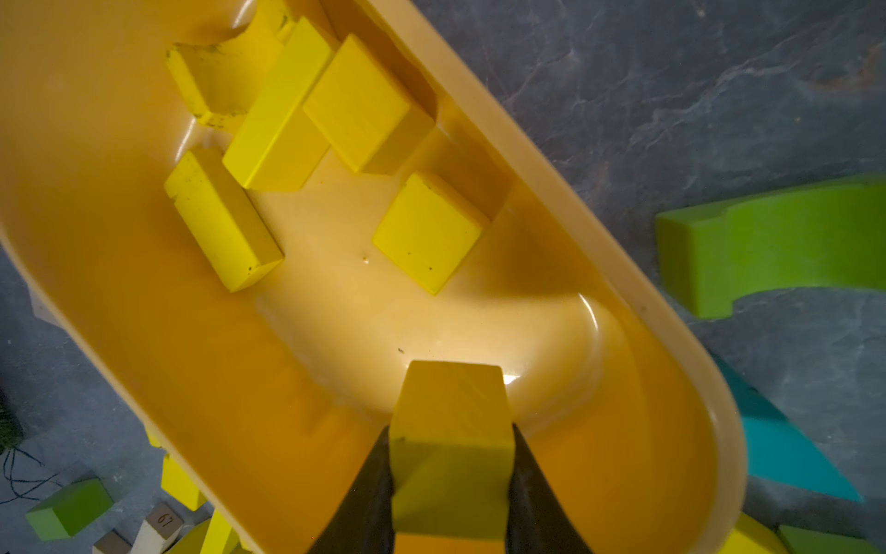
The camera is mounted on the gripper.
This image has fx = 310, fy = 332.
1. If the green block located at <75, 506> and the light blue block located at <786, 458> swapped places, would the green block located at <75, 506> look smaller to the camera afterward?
No.
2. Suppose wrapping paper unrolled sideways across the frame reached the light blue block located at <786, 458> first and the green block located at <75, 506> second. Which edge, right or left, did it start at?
Right.
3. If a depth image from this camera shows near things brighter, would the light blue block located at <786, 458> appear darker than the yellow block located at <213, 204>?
No.
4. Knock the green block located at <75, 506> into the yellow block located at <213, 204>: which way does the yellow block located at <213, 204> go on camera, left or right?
Right.
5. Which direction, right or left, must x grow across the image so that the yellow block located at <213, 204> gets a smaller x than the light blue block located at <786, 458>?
Right.
